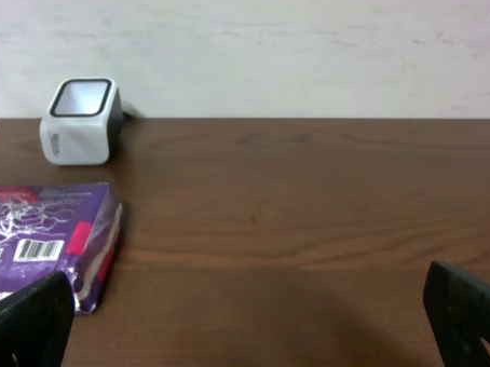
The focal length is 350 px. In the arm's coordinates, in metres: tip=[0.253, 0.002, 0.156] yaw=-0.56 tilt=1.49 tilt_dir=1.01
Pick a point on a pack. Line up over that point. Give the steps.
Pack: at (17, 243)
Spot straight below the gripper: below the picture
Error right in the picture ≈ -0.169 m
Error up in the picture ≈ 0.135 m
Picture right, in the arm's axes = (cos(yaw), sin(yaw)) = (cos(-0.56), sin(-0.56)) = (0.847, -0.531)
Picture up, in the arm's axes = (-sin(yaw), cos(yaw)) = (0.531, 0.847)
Move = error right × picture right + error up × picture up = -0.169 × (0.847, -0.531) + 0.135 × (0.531, 0.847) = (-0.071, 0.204) m
Target = tip + move = (0.253, 0.002) + (-0.071, 0.204) = (0.182, 0.206) m
Length of the move = √((-0.071)² + 0.204²) = 0.216 m
Lined up to begin with (within 0.02 m)? 0.216 ≥ 0.02, so no
